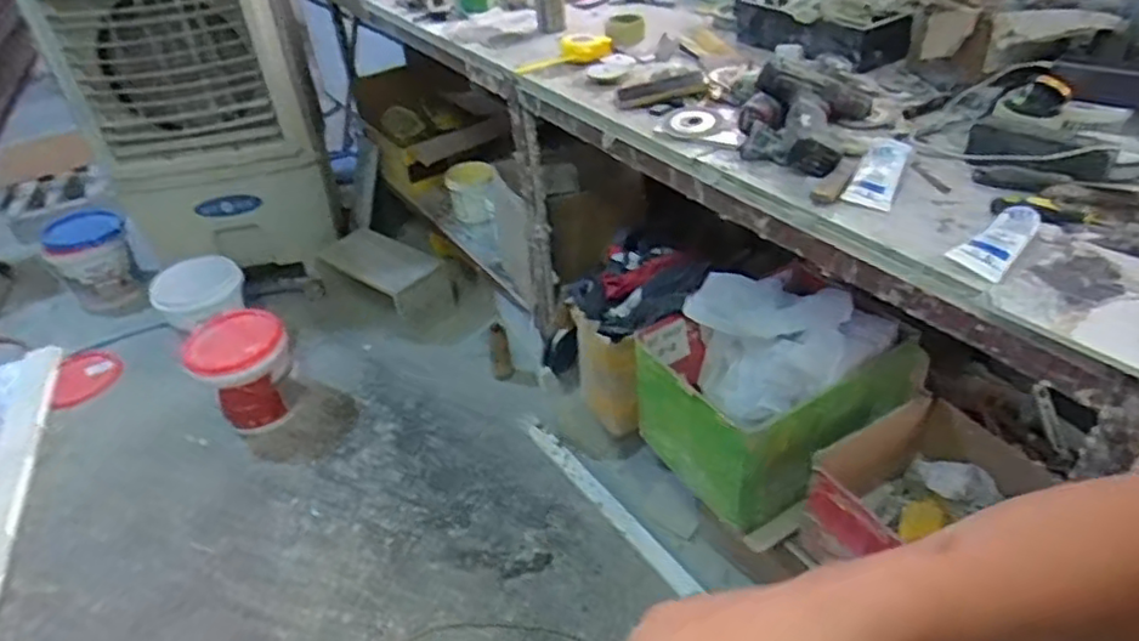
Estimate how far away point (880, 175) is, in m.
0.988
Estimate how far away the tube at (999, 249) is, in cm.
83.0
